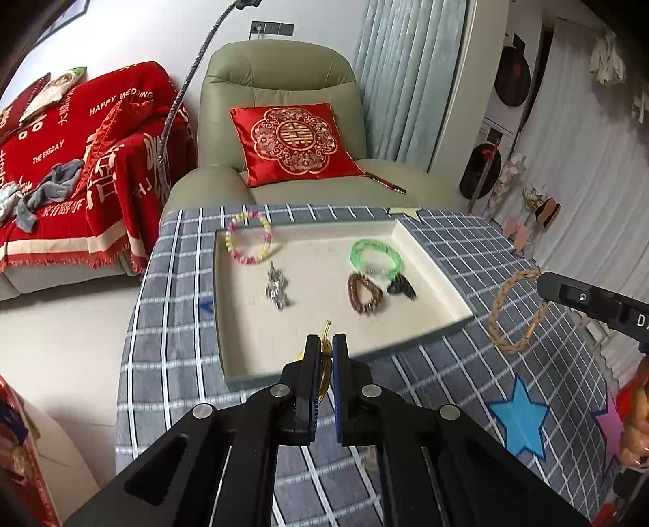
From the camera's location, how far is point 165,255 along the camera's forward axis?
302 mm

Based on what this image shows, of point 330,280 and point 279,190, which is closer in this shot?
point 330,280

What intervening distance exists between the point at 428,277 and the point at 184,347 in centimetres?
33.3

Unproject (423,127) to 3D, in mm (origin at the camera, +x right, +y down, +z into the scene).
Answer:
(424, -659, 903)

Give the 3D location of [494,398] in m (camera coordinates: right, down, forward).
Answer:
(0.198, 0.144, 0.223)

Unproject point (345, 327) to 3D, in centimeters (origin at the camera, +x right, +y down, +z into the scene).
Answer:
(1.9, 5.5, 26.8)

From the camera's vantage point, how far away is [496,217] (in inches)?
75.90

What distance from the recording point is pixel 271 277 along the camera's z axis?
0.976 feet

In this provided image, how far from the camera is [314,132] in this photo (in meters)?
0.80

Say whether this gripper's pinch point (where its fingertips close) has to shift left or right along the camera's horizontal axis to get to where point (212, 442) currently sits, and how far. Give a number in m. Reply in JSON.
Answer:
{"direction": "left", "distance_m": 0.035}

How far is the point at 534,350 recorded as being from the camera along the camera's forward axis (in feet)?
0.92

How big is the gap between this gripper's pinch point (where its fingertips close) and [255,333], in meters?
0.14

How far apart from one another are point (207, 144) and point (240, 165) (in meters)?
0.18

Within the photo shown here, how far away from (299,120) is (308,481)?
38.65 inches

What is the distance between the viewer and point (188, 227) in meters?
0.36

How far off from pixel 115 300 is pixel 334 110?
1283 millimetres

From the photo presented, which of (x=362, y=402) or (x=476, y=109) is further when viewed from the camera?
(x=476, y=109)

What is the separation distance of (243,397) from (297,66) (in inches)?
47.55

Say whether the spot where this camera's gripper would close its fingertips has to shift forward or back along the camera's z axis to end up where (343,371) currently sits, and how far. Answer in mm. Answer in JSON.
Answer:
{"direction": "back", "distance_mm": 40}

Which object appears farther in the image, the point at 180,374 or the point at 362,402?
the point at 180,374

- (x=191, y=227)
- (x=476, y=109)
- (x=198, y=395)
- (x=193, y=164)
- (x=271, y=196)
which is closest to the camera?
(x=198, y=395)

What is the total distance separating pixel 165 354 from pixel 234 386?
9.1 cm

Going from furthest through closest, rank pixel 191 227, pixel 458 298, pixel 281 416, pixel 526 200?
pixel 526 200, pixel 191 227, pixel 458 298, pixel 281 416

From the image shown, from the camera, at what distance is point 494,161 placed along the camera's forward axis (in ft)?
4.76

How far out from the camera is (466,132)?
0.94 m

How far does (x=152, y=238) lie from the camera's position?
2.158ft

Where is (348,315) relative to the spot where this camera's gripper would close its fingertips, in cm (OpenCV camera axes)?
(2.4, 0.9, 15.1)
